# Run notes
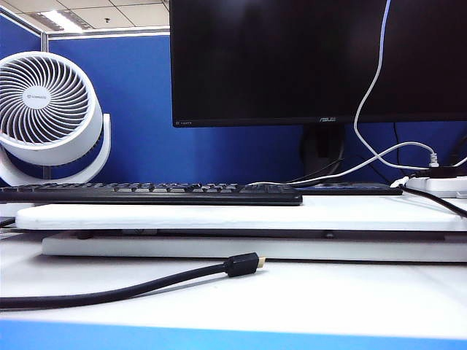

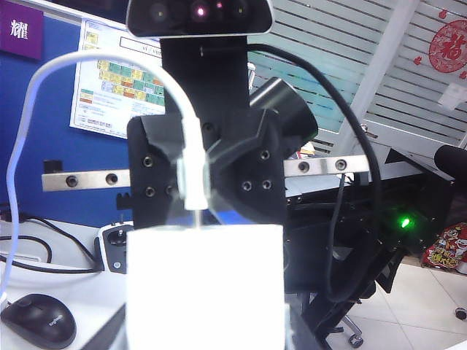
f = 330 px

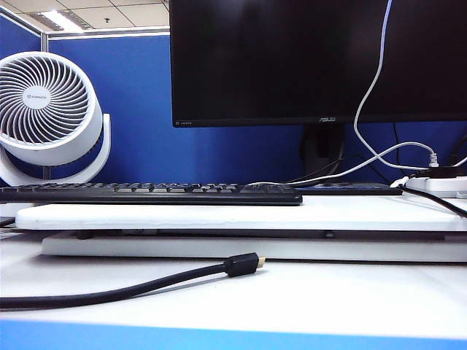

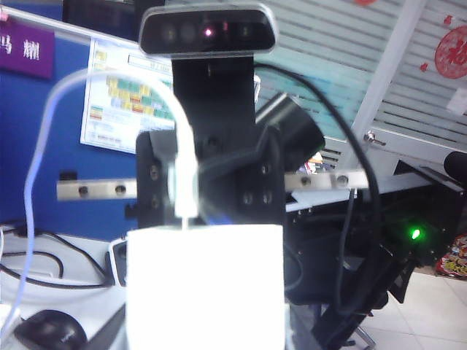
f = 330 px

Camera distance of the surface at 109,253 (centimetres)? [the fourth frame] 70 cm
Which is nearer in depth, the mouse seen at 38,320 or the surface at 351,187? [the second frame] the surface at 351,187
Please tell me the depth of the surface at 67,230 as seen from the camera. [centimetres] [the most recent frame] 76 cm
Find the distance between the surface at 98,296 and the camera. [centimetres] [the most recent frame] 59 cm
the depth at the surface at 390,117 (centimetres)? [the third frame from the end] 193 cm
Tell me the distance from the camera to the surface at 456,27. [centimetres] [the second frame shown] 173 cm
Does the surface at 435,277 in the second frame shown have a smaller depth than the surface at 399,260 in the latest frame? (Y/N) N
